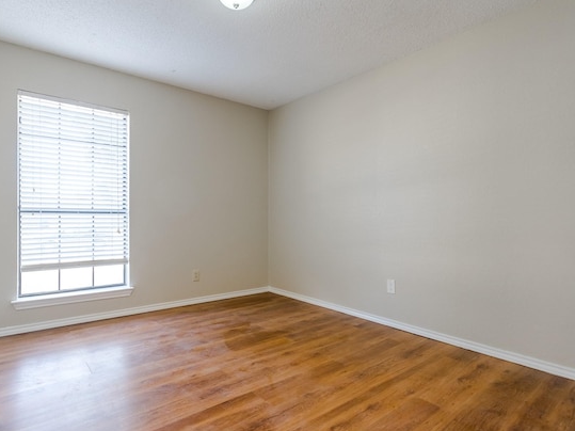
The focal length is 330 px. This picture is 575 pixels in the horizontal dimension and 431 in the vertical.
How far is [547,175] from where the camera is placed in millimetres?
2323

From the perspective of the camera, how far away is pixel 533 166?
2.38 m

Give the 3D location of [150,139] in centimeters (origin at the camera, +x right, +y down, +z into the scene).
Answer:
(-150, -83, 352)

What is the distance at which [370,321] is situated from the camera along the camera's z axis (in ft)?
10.8

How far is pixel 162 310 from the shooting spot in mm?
3501

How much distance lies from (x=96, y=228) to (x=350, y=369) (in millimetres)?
2675

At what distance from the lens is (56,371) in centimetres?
206

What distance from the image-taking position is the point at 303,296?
410 centimetres

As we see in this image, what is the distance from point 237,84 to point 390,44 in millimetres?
1652

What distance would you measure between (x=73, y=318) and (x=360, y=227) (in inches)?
116

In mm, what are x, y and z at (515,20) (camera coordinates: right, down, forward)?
(1625, -1392, 2476)

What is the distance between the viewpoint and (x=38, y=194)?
2.84 m

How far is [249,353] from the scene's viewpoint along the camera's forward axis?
8.01ft

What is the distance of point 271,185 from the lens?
457 centimetres

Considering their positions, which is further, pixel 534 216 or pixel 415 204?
pixel 415 204

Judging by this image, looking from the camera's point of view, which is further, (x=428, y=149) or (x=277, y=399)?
(x=428, y=149)

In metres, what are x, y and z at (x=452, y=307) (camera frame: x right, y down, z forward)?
(1.34, 0.76, 2.77)

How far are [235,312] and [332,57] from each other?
2.73 m

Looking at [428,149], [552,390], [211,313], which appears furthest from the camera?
[211,313]

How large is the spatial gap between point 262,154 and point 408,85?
208cm

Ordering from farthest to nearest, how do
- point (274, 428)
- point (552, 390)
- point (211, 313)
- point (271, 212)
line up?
point (271, 212), point (211, 313), point (552, 390), point (274, 428)

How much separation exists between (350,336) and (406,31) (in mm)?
2544

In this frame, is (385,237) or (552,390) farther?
(385,237)
